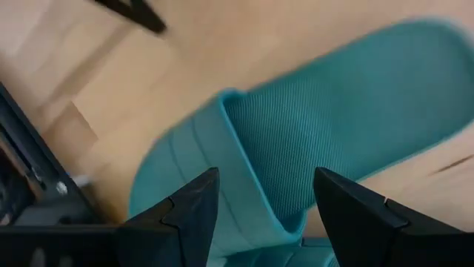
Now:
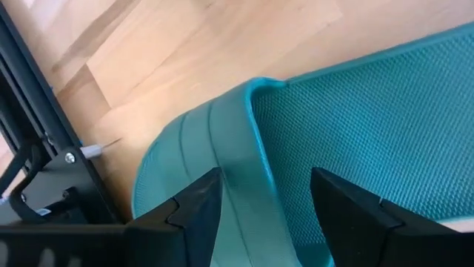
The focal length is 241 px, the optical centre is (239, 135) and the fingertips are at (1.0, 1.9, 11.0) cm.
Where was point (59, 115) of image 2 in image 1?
[45, 152]
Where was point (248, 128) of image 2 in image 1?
[227, 130]
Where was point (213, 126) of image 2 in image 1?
[199, 134]
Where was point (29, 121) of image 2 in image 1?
[13, 161]
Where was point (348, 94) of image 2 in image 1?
[298, 95]
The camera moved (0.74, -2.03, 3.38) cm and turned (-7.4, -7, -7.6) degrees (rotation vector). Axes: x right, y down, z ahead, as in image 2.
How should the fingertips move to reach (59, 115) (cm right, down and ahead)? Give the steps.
Same point in image 1: (45, 152)
Lens distortion: small
Corrected for the turn = (45, 152) rotated by (7.4, 7, 7.6) degrees = (90, 99)
Disparity in x = 90 - 59 = 31 px
Pixels from centre = 90 - 239 = -149 px
Depth = (focal length * move right - pixels from centre * move ahead) / disparity = (241 * 0.74 - (-149) * 3.38) / 31 = (178.34 - (-503.62)) / 31 = 681.96 / 31 = 22.0 cm
Right of the camera ~ -16.6 cm
Down from the camera ~ -1.9 cm
Offset = (right, down, depth) - fingertips = (-16.6, -1.9, 22.0) - (1.0, 1.9, 11.0) = (-17.6, -3.8, 11.0) cm
Would the fingertips close on that exact spot? no
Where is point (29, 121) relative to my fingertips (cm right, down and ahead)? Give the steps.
Same point in image 1: (13, 161)
Lens distortion: small
Corrected for the turn = (13, 161) rotated by (7.4, 7, 7.6) degrees = (63, 103)
Disparity in x = 63 - 29 = 34 px
Pixels from centre = 63 - 239 = -176 px
Depth = (focal length * move right - pixels from centre * move ahead) / disparity = (241 * 0.74 - (-176) * 3.38) / 34 = (178.34 - (-594.88)) / 34 = 773.22 / 34 = 22.7 cm
Right of the camera ~ -20.1 cm
Down from the camera ~ -1.4 cm
Offset = (right, down, depth) - fingertips = (-20.1, -1.4, 22.7) - (1.0, 1.9, 11.0) = (-21.1, -3.3, 11.7) cm
Would the fingertips close on that exact spot? no
